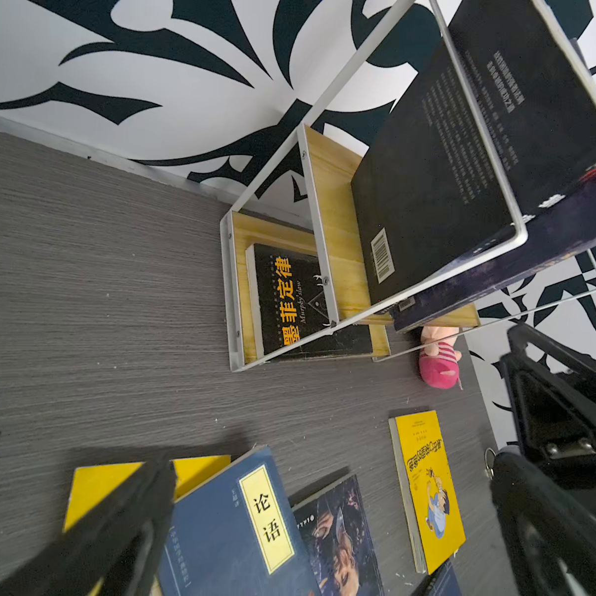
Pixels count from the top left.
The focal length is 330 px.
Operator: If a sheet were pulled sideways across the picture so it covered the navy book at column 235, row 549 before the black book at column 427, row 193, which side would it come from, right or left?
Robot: left
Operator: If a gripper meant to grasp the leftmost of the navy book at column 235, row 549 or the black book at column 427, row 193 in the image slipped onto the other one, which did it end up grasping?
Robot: the black book
